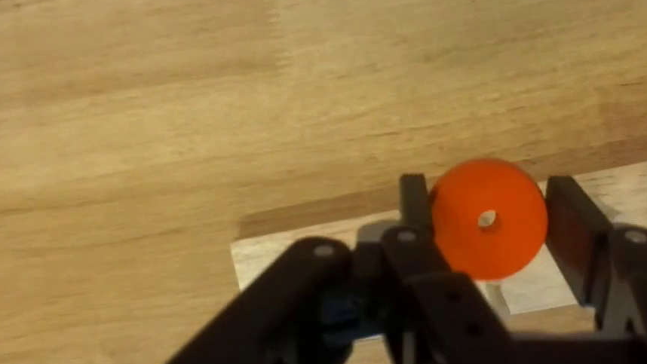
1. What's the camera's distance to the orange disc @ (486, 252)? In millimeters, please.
Maybe 160 millimeters.
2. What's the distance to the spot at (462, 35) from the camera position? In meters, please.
The depth is 0.229 meters.
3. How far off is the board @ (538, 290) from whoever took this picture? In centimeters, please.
It's 22.9 centimeters away.
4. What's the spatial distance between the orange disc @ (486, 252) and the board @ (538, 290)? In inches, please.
Straight line: 3.4 inches.
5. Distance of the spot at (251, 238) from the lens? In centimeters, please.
About 24.7 centimeters.
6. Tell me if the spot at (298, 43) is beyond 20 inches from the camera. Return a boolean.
False
